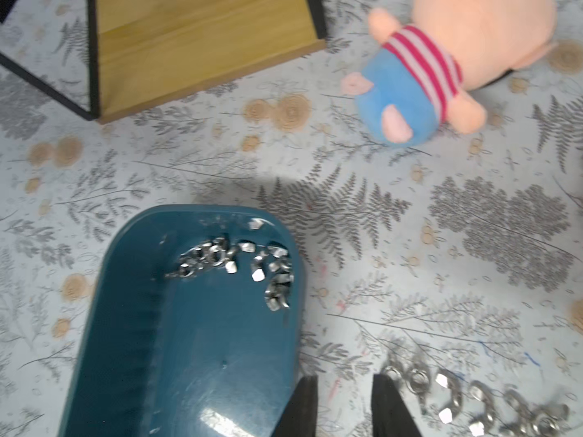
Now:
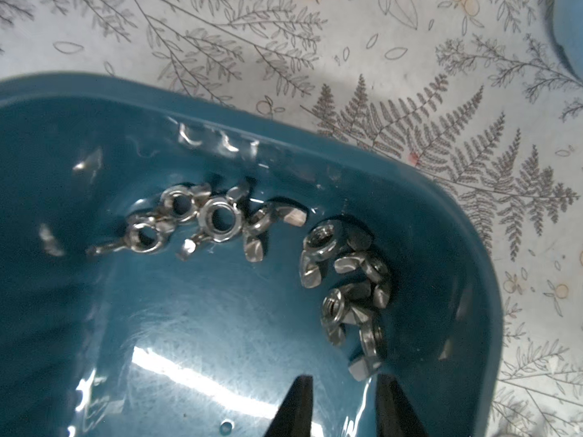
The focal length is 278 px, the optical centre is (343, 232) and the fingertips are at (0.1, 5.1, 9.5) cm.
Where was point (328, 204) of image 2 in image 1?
[263, 238]
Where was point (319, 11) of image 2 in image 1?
[256, 156]
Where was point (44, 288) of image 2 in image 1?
[146, 294]
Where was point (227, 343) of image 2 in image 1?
[222, 315]
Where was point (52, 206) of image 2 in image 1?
[152, 261]
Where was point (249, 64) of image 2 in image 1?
[228, 186]
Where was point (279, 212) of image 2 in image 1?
[240, 246]
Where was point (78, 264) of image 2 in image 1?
[159, 284]
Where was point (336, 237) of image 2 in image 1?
[269, 253]
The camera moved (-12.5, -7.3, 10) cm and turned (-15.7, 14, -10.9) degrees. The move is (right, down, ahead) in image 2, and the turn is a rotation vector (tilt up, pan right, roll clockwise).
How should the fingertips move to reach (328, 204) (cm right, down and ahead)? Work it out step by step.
In image 1: (263, 238)
Lens distortion: small
Corrected for the turn = (263, 238) rotated by (15.7, -14, 10.9) degrees = (185, 131)
Shift in x = 185 - 328 = -143 px
Pixels from centre = 185 - 343 = -158 px
Depth = (focal length × move right - pixels from centre × move ahead) / shift = (278 × (-12.5) - (-158) × 10) / (-143) = (-3475 - (-1580)) / (-143) = -1895 / (-143) = 13.3 cm
Right of the camera = (x - centre x) × depth / focal length = (328 - 343) × 13.3 / 278 = -0.7 cm
Down from the camera = (y - centre y) × depth / focal length = (204 - 232) × 13.3 / 278 = -1.3 cm
Offset = (right, down, depth) - fingertips = (-0.7, -1.3, 13.3) - (0.1, 5.1, 9.5) = (-0.8, -6.4, 3.8) cm
Between the fingers? no
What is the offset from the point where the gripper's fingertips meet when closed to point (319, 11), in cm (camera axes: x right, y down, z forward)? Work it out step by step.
In image 1: (256, 156)
Lens distortion: small
Corrected for the turn = (256, 156) rotated by (15.7, -14, 10.9) degrees = (183, 21)
Shift in x = 183 - 319 = -136 px
Pixels from centre = 183 - 343 = -160 px
Depth = (focal length × move right - pixels from centre × move ahead) / shift = (278 × (-12.5) - (-160) × 10) / (-136) = (-3475 - (-1600)) / (-136) = -1875 / (-136) = 13.8 cm
Right of the camera ≈ -1.2 cm
Down from the camera ≈ -10.3 cm
Offset = (right, down, depth) - fingertips = (-1.2, -10.3, 13.8) - (0.1, 5.1, 9.5) = (-1.3, -15.4, 4.3) cm
Between the fingers? no
